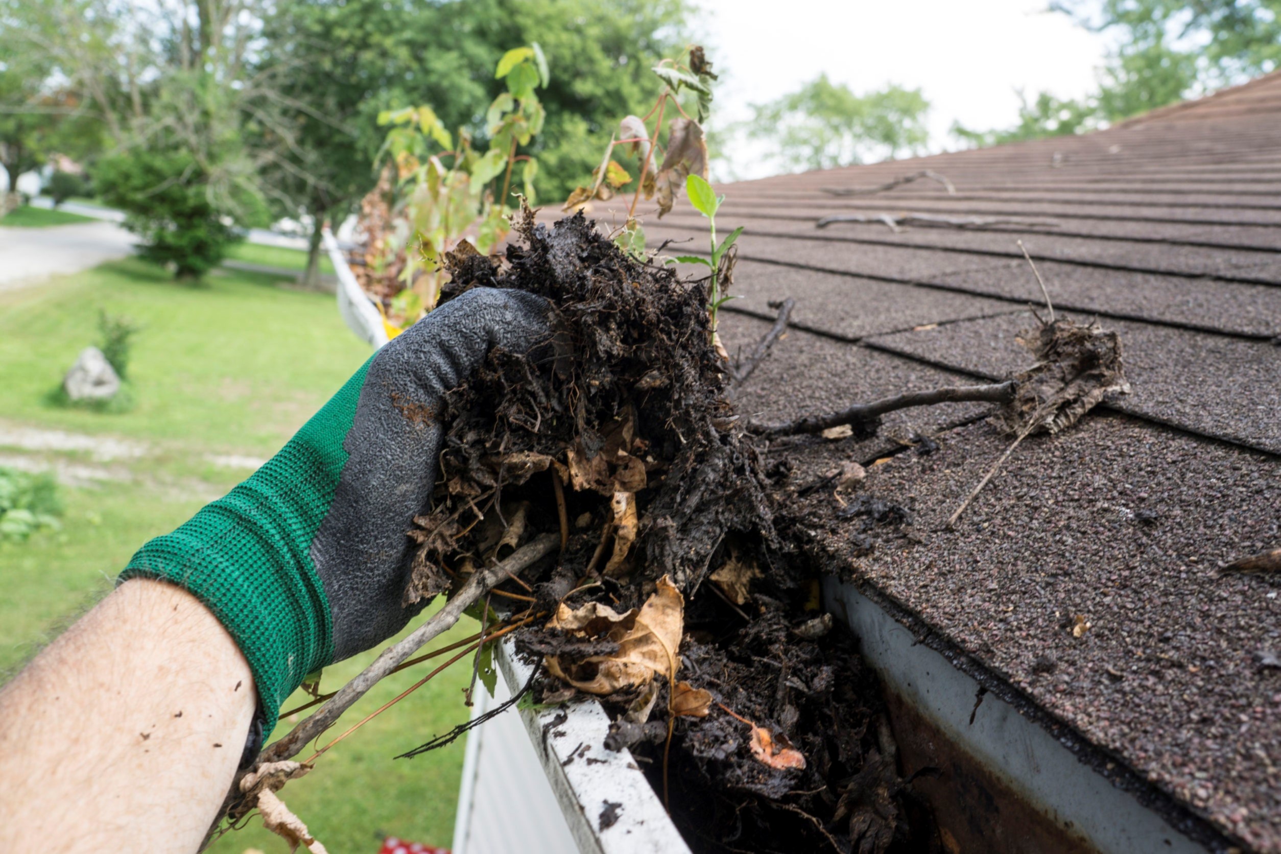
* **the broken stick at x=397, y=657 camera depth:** 33.6 centimeters
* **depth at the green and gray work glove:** 35.7 centimeters
